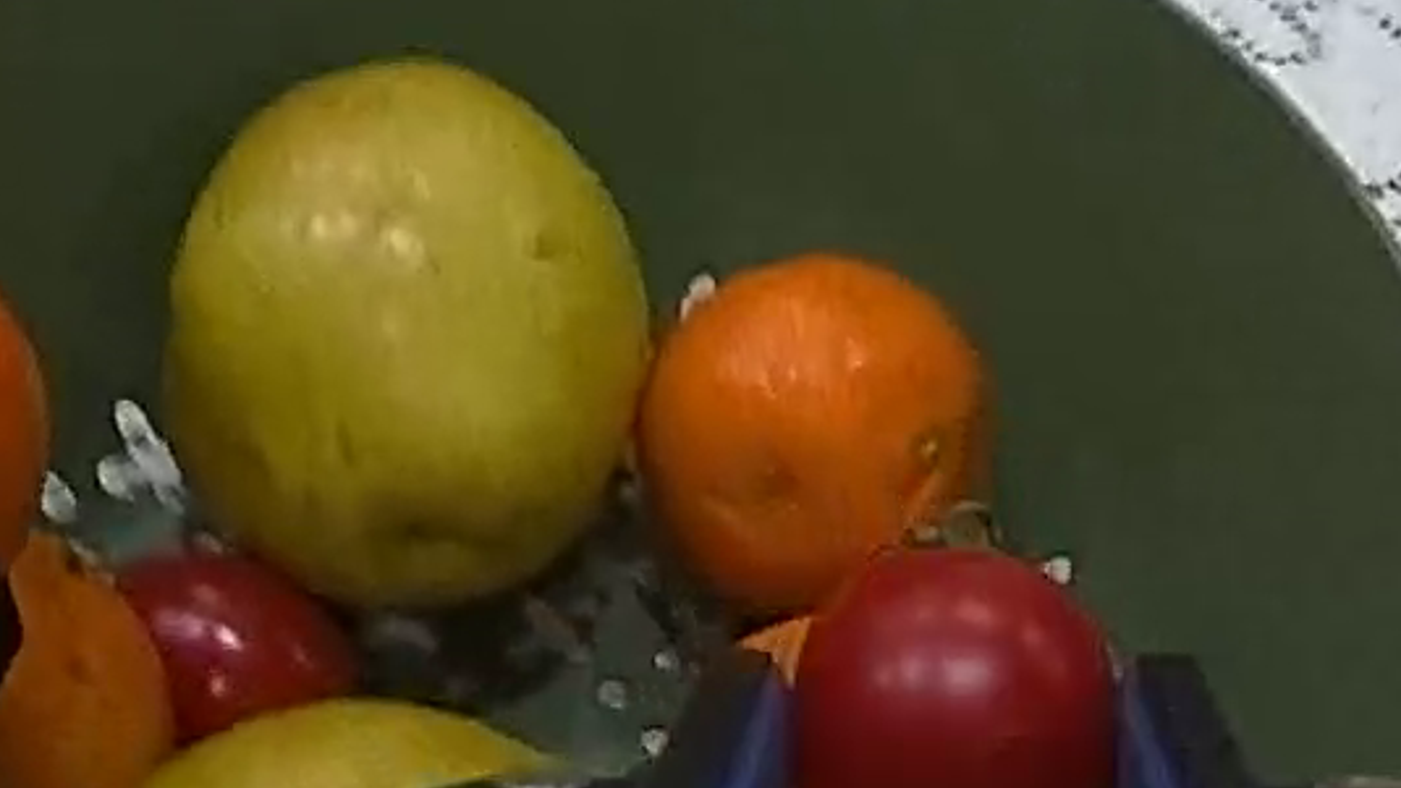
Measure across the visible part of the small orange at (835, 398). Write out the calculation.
Physical size ≈ 4.5 cm
Edges: (661, 519), (951, 318)
Size in pixels = √((951 - 661)² + (519 - 318)²) = 353 px
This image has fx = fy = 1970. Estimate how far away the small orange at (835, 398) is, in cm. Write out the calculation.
Distance = focal length · physical size / size in pixels = 1970 · 4.5 / 353 = 25.1 cm
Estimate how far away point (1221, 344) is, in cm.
23.9
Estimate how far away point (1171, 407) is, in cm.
24.6
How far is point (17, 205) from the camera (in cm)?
23.3
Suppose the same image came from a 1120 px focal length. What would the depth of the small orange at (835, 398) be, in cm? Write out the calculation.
Distance = focal length · physical size / size in pixels = 1120 · 4.5 / 353 = 14.3 cm
